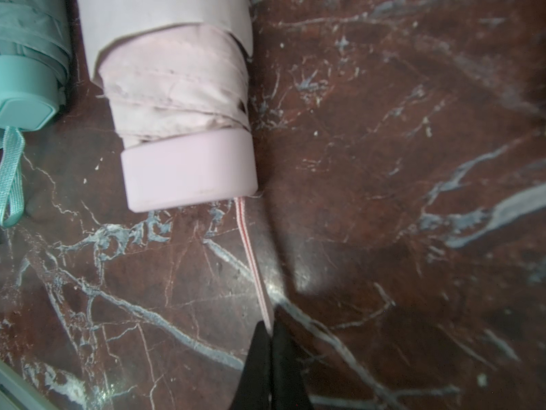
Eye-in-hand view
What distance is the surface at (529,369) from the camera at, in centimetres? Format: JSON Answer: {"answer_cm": 6.9}
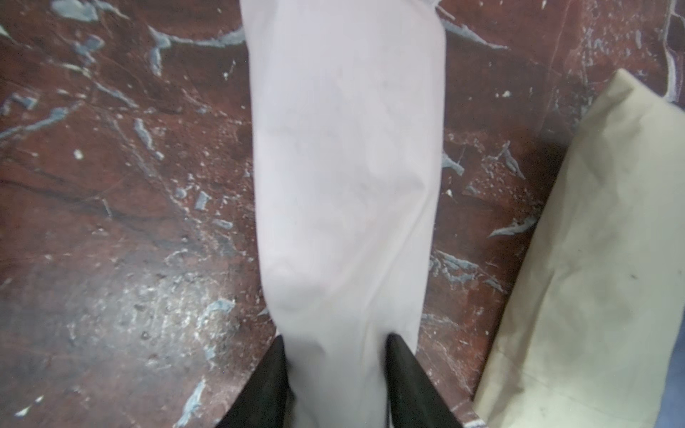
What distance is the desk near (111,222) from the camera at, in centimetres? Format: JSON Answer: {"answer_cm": 9.3}
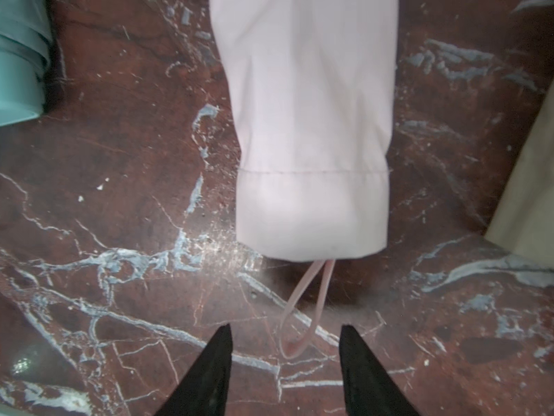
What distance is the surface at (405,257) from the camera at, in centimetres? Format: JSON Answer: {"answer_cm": 11.8}
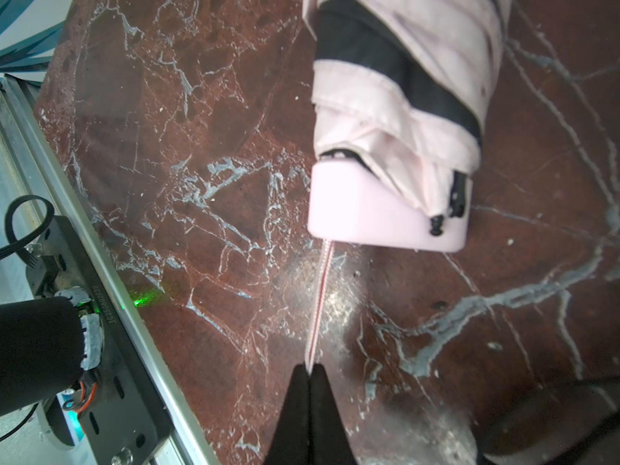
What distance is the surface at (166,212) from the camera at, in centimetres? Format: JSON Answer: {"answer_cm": 17.7}
